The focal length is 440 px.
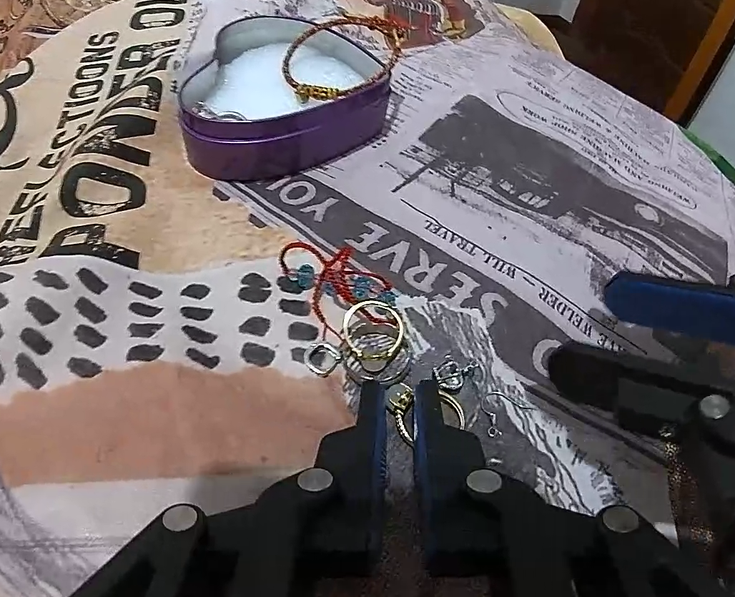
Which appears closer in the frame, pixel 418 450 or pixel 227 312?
pixel 418 450

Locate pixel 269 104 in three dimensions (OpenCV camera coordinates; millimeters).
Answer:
(-47, -90, 188)

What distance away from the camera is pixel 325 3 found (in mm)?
295

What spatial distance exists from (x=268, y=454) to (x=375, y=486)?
0.034 m

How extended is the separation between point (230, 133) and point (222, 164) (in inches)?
0.69

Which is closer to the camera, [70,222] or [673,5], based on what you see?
[70,222]

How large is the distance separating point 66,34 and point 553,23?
2.267 m

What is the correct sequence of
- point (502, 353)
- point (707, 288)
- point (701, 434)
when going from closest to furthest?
point (701, 434) → point (707, 288) → point (502, 353)

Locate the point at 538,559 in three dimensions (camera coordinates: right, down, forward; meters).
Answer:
(0.026, 0.042, 0.057)

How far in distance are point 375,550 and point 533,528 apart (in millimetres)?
28

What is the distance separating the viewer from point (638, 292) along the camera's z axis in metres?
0.124

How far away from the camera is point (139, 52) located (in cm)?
22.2

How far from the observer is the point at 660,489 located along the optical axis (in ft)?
0.346

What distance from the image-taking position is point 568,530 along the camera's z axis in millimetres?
66

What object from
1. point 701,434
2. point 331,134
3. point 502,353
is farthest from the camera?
point 331,134

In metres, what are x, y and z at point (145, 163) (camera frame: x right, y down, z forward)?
(-0.105, -0.062, 0.180)

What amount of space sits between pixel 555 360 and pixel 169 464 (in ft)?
0.337

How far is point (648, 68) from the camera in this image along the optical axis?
142.5cm

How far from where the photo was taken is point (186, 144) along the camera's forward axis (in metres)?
0.180

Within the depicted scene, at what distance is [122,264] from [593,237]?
188 mm

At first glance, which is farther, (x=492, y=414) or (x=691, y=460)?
(x=492, y=414)

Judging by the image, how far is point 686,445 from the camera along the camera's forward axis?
74 mm

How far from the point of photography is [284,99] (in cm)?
19.2
